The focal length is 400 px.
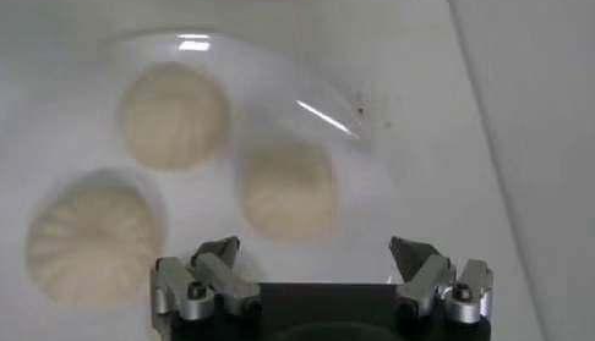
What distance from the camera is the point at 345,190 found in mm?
357

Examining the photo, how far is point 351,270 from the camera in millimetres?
344

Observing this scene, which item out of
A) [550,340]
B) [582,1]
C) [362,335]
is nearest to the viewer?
[362,335]

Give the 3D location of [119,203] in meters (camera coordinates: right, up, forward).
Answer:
(-0.132, -0.024, 0.297)

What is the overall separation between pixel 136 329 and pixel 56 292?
0.193 feet

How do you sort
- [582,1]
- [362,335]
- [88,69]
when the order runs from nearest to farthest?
1. [362,335]
2. [88,69]
3. [582,1]

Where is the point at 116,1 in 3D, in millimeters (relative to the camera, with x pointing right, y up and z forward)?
(-152, 142, 329)

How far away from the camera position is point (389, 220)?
0.36 m

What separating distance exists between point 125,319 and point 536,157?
0.38 m

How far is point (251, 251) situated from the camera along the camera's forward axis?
0.32 metres

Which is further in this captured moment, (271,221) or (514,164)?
(514,164)

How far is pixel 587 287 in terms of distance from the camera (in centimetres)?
34.3

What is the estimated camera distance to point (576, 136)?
1.121 feet

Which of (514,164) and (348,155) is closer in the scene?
(348,155)

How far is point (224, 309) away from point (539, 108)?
0.35 metres

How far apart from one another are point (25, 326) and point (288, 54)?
287 mm

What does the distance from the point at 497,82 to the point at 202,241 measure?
1.106ft

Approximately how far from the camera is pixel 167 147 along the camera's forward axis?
0.31m

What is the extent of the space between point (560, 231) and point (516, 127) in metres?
0.11

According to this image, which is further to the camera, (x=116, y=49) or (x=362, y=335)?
(x=116, y=49)

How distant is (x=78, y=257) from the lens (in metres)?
0.28

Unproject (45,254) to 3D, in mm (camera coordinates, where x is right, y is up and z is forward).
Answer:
(-172, -57, 274)

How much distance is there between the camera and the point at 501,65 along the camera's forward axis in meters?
0.41
